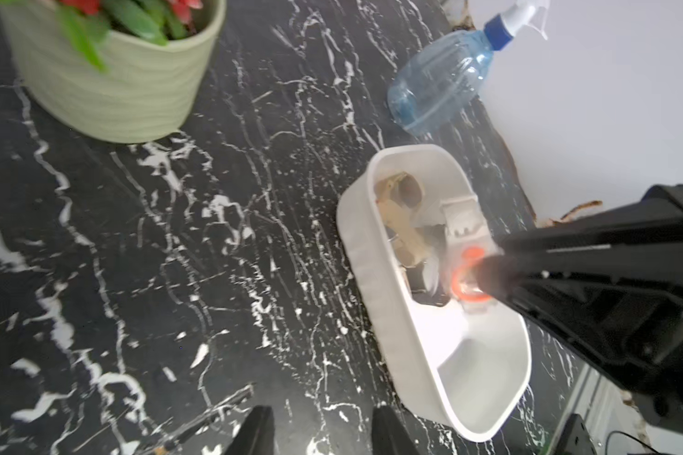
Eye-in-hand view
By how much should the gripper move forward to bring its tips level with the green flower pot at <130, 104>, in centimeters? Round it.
13 centimeters.
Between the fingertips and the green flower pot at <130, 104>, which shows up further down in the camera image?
The fingertips.
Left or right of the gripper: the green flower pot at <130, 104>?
Left.
